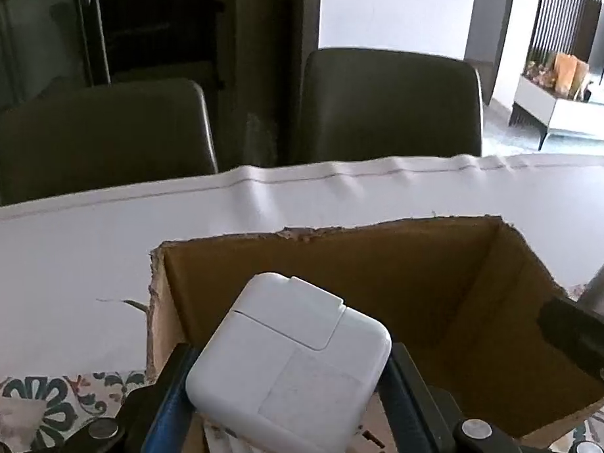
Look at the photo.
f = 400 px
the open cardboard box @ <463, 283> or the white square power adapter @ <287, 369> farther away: the open cardboard box
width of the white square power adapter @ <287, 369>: 43 millimetres
